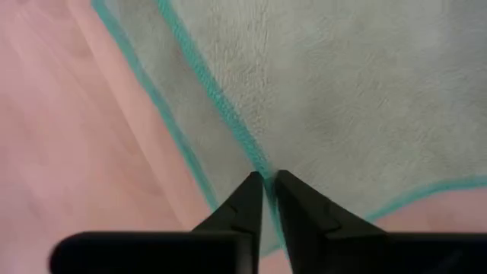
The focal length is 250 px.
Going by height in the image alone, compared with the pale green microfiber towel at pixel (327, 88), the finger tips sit lower.
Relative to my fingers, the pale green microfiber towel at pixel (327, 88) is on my right.
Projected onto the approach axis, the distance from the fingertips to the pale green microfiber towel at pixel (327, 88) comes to 36 mm.
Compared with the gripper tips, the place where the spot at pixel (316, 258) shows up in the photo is lower.
